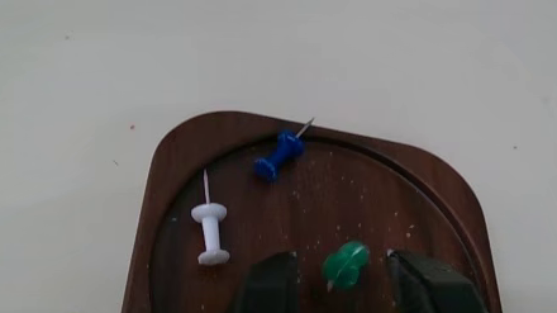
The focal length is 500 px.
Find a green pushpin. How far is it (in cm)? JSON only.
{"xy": [343, 264], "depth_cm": 12.3}
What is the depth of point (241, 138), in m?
0.139
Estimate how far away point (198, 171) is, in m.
0.131
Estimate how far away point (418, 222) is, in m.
0.147
